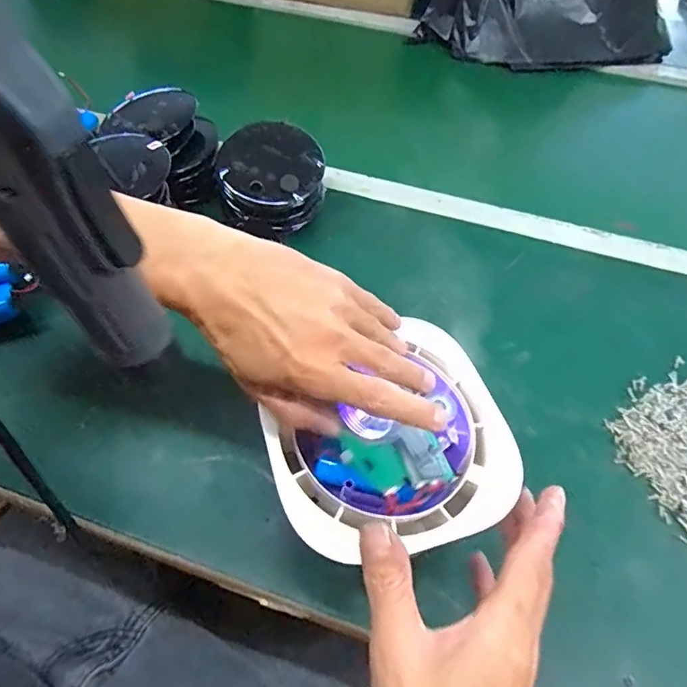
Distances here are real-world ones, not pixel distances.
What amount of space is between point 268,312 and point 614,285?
416 millimetres

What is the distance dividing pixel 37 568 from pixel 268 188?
0.428 meters

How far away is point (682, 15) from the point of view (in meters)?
0.981

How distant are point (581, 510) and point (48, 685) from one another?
1.423 ft

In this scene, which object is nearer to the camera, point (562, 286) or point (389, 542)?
point (389, 542)

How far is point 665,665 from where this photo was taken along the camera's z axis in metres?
0.349

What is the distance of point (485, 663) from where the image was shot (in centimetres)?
23.5

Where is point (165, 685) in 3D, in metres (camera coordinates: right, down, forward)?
(-0.155, 0.289, 0.459)

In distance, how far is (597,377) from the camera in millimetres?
463

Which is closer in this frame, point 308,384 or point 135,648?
point 308,384

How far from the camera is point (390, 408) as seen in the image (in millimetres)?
251

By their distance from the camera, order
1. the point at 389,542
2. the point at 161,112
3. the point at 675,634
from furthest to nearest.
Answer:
the point at 161,112 → the point at 675,634 → the point at 389,542

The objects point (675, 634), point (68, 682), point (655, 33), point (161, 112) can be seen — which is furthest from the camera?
point (655, 33)

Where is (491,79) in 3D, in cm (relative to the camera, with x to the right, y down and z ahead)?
(23.2, -41.9, 77.0)

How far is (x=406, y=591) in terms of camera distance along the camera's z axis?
247 mm

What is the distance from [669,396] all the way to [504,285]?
16.1 centimetres

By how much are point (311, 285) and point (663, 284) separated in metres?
0.436

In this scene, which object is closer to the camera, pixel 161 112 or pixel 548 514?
pixel 548 514

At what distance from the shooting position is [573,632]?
349 millimetres

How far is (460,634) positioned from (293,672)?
0.307 metres

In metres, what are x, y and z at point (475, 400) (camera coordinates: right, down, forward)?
(0.083, 0.034, 0.337)

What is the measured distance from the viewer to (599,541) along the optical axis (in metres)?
0.380

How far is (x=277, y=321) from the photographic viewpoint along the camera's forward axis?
249 millimetres
